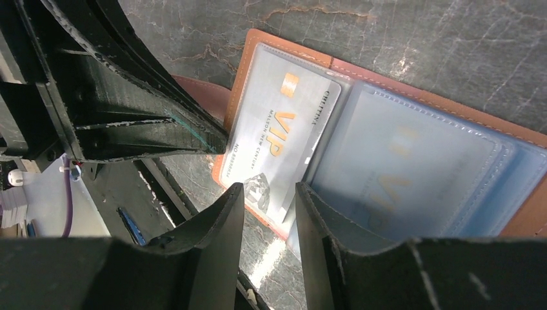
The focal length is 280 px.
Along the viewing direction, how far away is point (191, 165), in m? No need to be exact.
0.22 metres
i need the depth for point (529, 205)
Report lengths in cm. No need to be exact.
10 centimetres
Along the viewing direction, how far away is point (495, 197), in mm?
101 millimetres
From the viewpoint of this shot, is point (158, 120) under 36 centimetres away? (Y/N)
Y
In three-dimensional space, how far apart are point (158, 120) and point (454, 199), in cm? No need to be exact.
15 centimetres
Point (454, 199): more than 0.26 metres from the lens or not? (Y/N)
N
